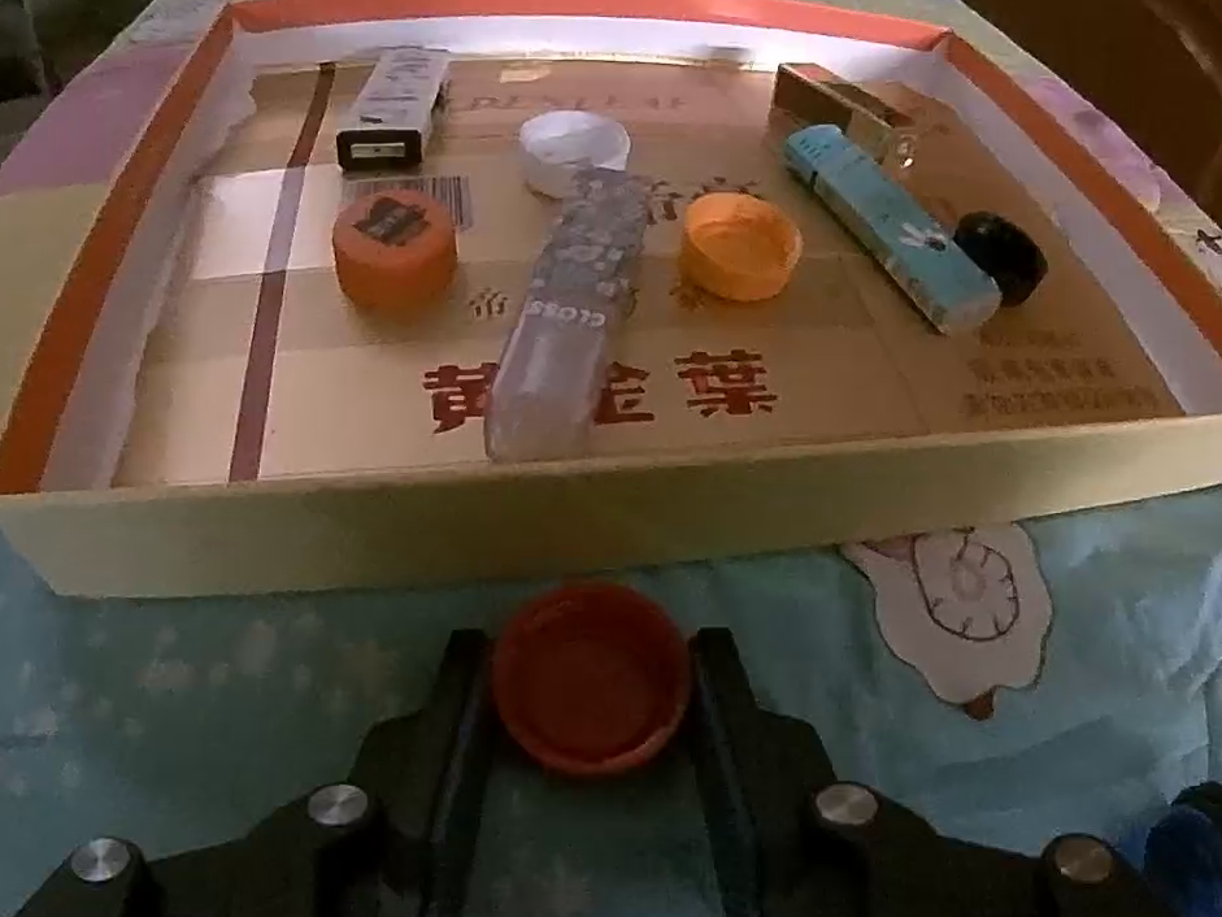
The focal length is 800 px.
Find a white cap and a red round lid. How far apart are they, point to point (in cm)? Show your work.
White cap: pixel (564, 139), depth ≈ 21.1 cm
Red round lid: pixel (592, 666), depth ≈ 12.0 cm
Difference in the image plane ≈ 12.0 cm
Depth difference = 21.1 − 12.0 = 9.1 cm
Straight-line distance = √(difference in the image plane² + depth difference²) = √(12.0² + 9.1²) = 15.1 cm
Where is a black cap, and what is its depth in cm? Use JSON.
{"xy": [996, 244], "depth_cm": 20.9}
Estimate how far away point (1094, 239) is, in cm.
23.1
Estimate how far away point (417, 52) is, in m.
0.254
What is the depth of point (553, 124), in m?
0.215
